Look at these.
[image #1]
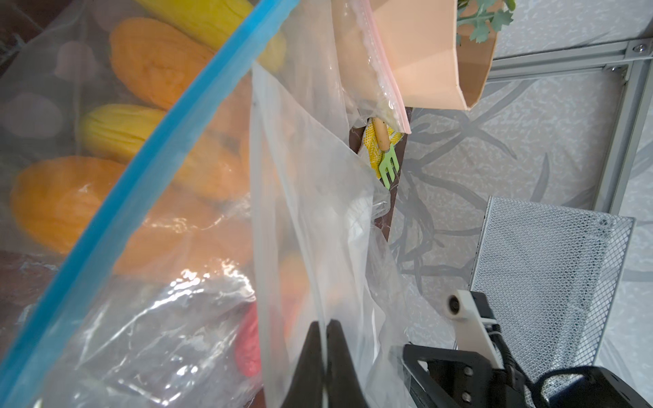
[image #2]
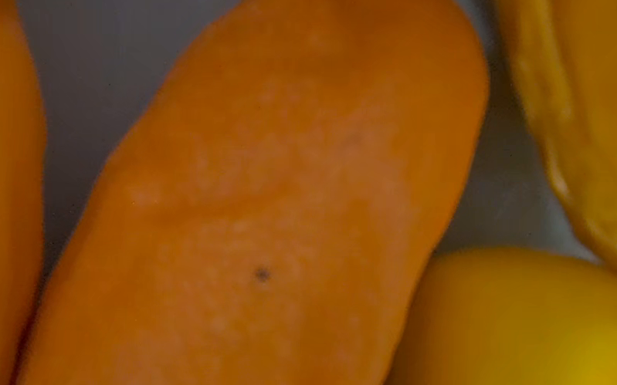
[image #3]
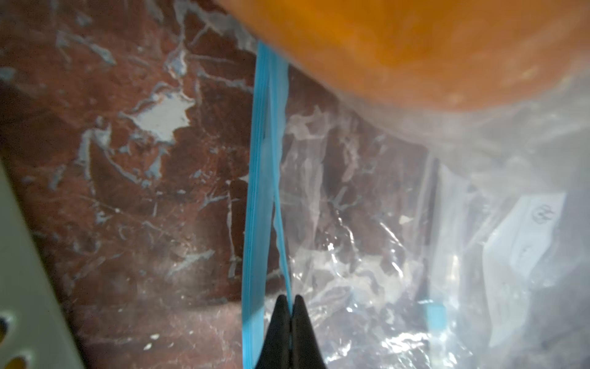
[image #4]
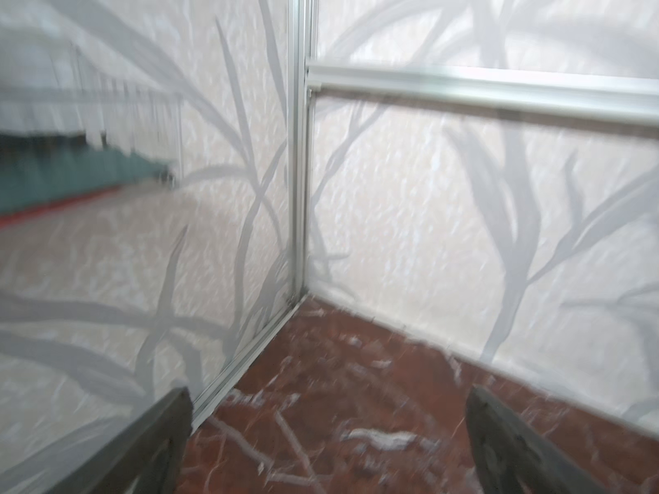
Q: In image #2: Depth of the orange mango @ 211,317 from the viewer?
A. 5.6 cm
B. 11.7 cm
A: A.
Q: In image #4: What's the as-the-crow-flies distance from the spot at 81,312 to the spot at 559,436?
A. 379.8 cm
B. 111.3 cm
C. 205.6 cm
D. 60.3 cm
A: D.
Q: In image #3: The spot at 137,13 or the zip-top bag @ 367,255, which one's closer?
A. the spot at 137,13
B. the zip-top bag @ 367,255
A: A.
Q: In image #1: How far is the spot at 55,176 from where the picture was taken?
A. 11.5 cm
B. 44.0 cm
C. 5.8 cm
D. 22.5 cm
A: A.
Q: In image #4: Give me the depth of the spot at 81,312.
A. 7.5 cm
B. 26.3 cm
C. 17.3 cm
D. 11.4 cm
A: B.
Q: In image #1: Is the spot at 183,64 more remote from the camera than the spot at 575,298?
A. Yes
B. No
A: B.
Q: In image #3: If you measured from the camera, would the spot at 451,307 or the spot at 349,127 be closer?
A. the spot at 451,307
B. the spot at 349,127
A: B.
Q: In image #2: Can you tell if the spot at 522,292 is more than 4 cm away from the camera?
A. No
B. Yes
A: B.
